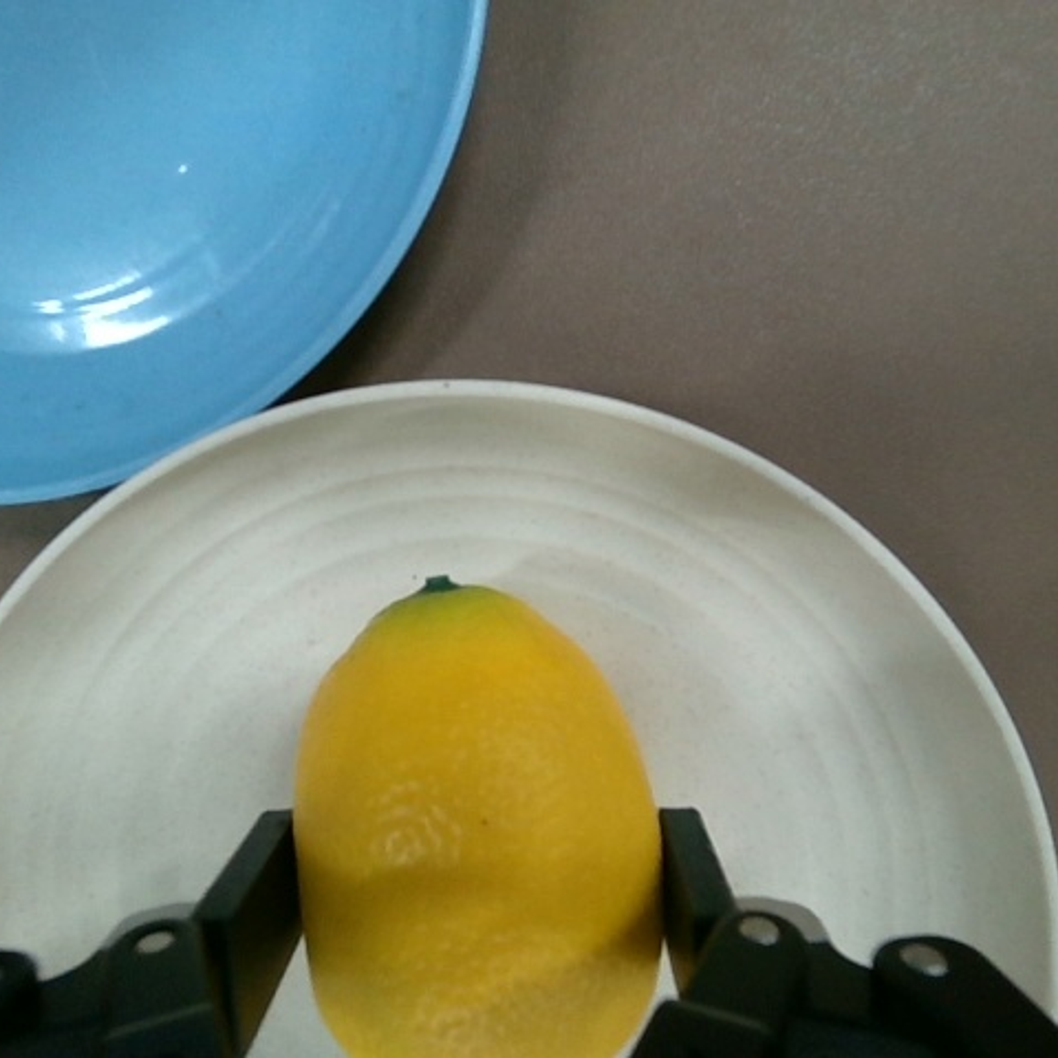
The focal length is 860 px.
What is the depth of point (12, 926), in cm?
16.3
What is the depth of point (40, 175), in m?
0.171
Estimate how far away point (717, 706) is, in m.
0.168
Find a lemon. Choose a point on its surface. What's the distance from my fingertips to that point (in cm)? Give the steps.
Where the fingertips would meet: pixel (480, 843), depth ≈ 16.4 cm
Lemon: pixel (479, 816), depth ≈ 12.3 cm
Ahead = object depth − fingertip depth = 12.3 − 16.4 = -4.1 cm
Right of the fingertips ≈ 0.3 cm
Down from the fingertips ≈ -1.9 cm
Distance = √(ahead² + right² + down²) = √((-4.1)² + 0.3² + (-1.9)²) = 4.5 cm
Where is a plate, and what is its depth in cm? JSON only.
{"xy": [113, 219], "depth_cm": 17.1}
